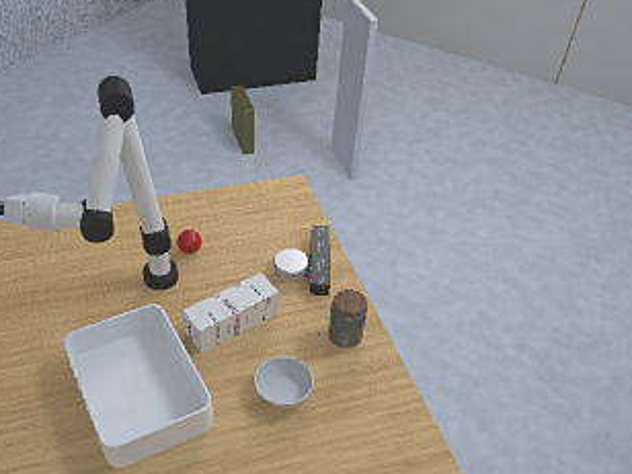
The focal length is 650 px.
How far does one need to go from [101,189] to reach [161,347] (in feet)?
1.198

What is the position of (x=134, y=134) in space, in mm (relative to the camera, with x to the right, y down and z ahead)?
(-339, -192, 1195)

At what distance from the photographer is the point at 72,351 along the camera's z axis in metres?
1.272

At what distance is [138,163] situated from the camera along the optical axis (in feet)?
4.046

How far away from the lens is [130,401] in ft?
4.003

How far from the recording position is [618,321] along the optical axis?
2.687m

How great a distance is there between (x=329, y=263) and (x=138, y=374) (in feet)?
1.640

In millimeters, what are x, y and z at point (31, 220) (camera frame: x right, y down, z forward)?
(-526, -31, 1162)

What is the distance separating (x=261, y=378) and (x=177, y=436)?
0.670 feet

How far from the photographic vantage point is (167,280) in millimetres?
1433

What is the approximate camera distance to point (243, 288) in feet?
4.520

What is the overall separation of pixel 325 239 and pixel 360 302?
0.290 metres

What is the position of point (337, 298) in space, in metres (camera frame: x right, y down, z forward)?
(0.042, 0.125, 1.320)

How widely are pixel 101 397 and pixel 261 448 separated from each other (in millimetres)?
330

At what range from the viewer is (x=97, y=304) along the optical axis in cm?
140.3

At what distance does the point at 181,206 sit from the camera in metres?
1.682

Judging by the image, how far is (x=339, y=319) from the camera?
1308mm
